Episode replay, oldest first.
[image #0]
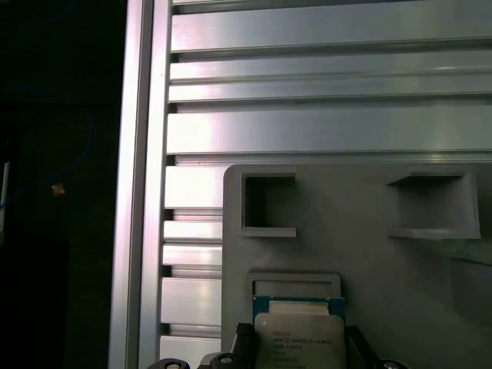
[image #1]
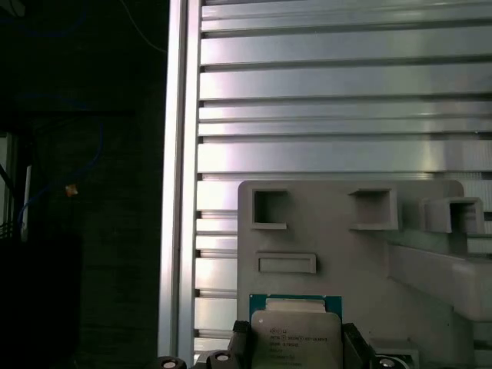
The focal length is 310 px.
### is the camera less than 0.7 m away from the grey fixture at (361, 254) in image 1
Yes.

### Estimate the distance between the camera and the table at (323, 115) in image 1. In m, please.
Approximately 0.322 m.

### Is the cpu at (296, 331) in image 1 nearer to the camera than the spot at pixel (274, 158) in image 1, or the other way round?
Pretty sure it's the cpu at (296, 331) in image 1.

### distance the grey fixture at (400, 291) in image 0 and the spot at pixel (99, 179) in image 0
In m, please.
1.209 m

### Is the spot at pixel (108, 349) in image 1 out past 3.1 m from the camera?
No.

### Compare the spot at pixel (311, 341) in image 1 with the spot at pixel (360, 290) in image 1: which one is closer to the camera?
The spot at pixel (311, 341) in image 1 is closer.

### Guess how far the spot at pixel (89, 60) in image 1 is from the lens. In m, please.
1.345 m from the camera.

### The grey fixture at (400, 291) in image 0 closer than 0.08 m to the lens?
No.

